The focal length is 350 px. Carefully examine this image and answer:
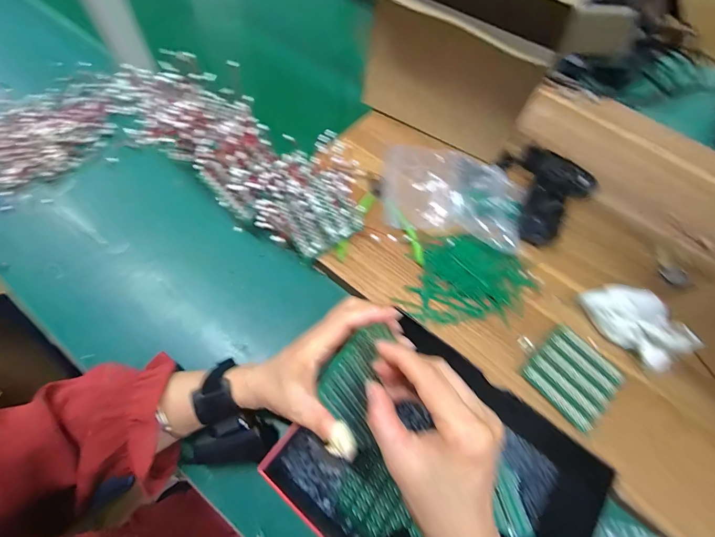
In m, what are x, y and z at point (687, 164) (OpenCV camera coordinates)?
(0.520, -0.163, 0.549)

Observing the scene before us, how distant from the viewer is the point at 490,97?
0.48m

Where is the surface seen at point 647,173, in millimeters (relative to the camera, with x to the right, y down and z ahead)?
(451, -147, 542)

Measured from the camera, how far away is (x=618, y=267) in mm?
463

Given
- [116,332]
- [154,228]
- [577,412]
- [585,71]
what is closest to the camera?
[577,412]

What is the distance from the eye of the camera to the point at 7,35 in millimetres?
629

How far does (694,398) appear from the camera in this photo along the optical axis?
39.4 centimetres

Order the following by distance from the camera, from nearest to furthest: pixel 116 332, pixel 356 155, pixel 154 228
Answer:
pixel 116 332 → pixel 154 228 → pixel 356 155

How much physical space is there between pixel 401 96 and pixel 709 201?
0.48m

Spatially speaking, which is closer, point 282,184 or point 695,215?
point 282,184

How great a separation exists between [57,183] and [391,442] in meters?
0.56

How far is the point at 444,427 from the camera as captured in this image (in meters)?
0.20

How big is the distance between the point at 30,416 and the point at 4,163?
1.281 feet

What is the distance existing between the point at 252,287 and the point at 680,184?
64.8 cm

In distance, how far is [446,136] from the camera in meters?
0.55

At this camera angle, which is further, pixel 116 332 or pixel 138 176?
pixel 138 176

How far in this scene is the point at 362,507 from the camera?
1.067ft

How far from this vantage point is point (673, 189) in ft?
1.73

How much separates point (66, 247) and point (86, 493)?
0.29m

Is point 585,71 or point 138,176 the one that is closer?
point 138,176

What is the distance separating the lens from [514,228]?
468 mm

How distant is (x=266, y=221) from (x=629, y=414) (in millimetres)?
469

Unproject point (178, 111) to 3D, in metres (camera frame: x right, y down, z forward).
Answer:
(-0.212, -0.187, 0.414)
